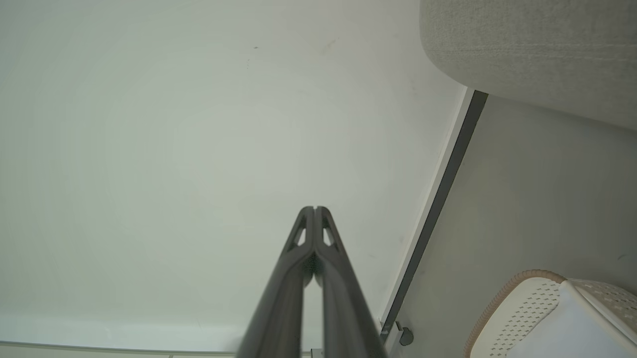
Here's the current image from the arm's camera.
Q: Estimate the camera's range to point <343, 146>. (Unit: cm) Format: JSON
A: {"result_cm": 66.9}
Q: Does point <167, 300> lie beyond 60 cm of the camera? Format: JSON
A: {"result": true}
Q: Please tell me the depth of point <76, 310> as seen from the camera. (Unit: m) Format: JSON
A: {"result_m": 0.935}
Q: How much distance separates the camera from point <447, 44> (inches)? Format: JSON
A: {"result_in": 11.2}
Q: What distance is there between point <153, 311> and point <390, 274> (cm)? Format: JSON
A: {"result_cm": 95.7}
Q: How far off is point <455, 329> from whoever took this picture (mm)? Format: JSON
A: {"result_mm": 705}
